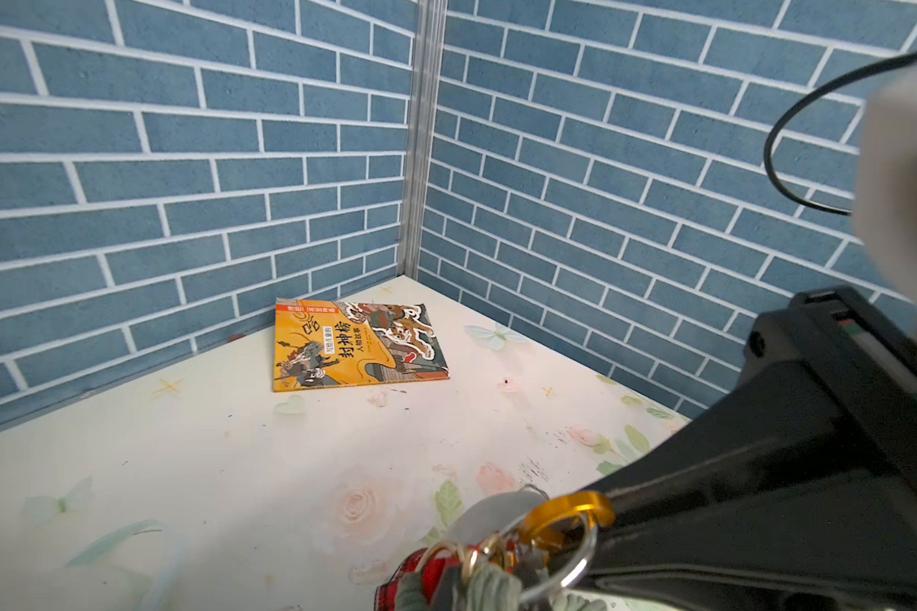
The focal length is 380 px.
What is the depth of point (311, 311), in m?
0.56
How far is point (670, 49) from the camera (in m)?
0.49
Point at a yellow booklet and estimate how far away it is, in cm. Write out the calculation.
Position in the image: (342, 343)
Opposite edges: (275, 345), (438, 345)
Span in the image = 438 − 275 = 163 px
Physical span ≈ 22.3 cm
Distance = focal length × physical span ÷ span in the image = 380 × 22.3 ÷ 163 = 52.0 cm
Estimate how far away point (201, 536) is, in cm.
31.7
